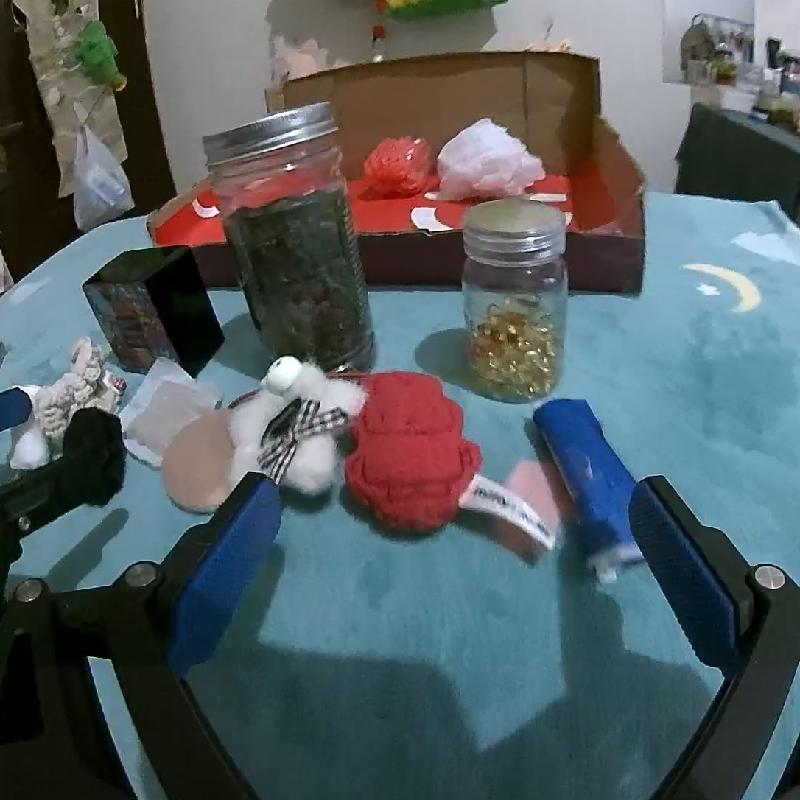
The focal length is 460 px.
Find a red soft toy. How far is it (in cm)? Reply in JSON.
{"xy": [409, 466], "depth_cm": 13.8}
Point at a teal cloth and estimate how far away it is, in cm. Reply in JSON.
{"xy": [437, 686], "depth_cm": 10.3}
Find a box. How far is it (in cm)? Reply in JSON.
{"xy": [151, 303], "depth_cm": 19.1}
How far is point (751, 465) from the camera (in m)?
0.150
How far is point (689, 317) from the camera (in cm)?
23.8
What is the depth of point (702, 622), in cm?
6.5
